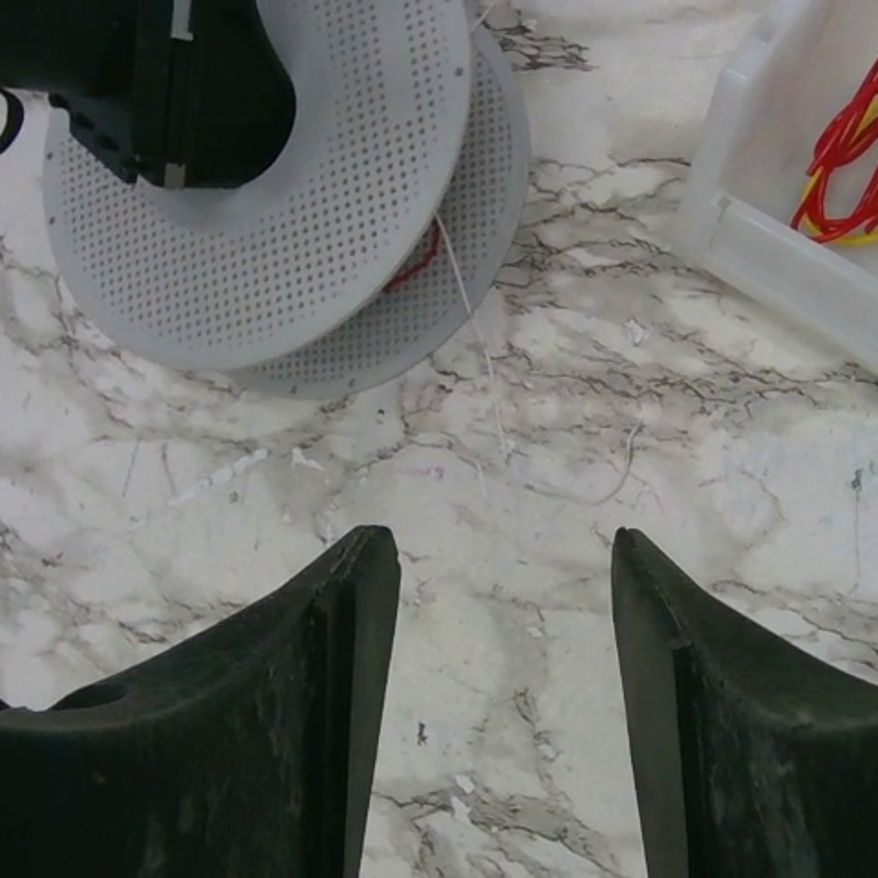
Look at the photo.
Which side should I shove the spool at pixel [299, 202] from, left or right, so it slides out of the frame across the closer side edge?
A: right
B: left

A

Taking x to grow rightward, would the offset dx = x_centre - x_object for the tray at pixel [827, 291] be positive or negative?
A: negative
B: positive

A

